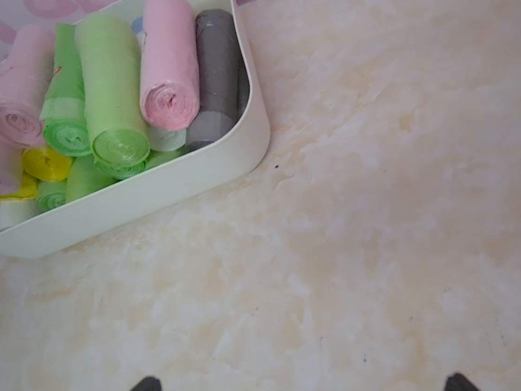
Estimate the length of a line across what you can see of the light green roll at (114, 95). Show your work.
Actual size ≈ 14.1 cm
Opposite edges: (103, 13), (124, 167)
Apparent size = √((124 − 103)² + (167 − 13)²) = 155 px
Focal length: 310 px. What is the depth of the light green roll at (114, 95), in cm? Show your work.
Depth = focal length × actual size / apparent size = 310 × 14.1 / 155 = 28.2 cm
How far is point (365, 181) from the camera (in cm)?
31.3
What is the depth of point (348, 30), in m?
0.382
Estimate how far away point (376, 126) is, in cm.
32.9
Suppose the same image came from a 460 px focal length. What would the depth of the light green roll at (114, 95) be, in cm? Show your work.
Depth = focal length × actual size / apparent size = 460 × 14.1 / 155 = 41.8 cm
